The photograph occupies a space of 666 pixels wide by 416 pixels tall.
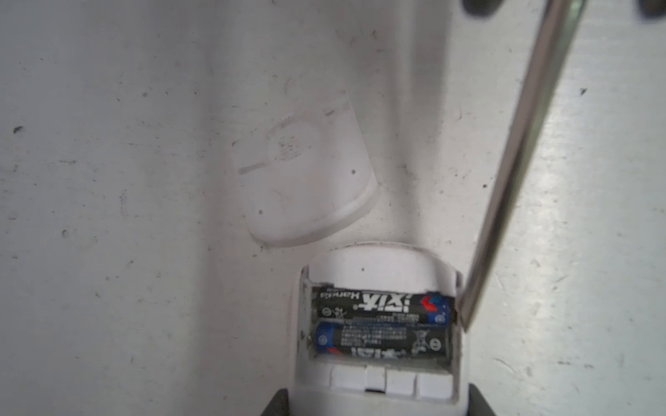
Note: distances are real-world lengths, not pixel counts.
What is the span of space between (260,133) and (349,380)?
8.7 centimetres

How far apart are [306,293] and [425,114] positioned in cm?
7.1

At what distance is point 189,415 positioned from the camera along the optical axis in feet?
0.37

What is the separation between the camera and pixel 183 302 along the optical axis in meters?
0.12

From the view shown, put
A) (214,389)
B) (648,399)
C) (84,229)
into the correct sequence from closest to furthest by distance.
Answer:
(648,399) → (214,389) → (84,229)

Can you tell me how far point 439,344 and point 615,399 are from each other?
6.5cm

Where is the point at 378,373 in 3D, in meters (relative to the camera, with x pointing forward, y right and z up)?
(0.071, 0.012, -0.042)

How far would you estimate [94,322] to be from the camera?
0.13 metres

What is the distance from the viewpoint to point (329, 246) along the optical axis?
10.4cm

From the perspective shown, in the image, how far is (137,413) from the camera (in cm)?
11.8

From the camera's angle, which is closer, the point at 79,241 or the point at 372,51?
the point at 372,51

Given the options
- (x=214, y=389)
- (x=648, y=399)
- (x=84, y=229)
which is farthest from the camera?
(x=84, y=229)

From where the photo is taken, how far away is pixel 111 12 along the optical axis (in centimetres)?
14.1

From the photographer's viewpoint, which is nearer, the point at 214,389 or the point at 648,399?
the point at 648,399

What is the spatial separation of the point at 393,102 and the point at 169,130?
92mm

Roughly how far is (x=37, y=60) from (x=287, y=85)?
0.393 ft

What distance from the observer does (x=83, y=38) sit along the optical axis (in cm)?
14.4

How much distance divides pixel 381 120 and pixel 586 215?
7.4 cm

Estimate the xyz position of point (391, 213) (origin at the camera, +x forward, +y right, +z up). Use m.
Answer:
(0.100, 0.022, -0.002)

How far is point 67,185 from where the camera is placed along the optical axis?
13.8cm

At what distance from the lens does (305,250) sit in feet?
0.35

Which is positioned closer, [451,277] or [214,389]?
[451,277]

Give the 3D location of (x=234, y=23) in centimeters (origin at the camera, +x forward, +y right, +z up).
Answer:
(12.5, -3.8, 6.8)
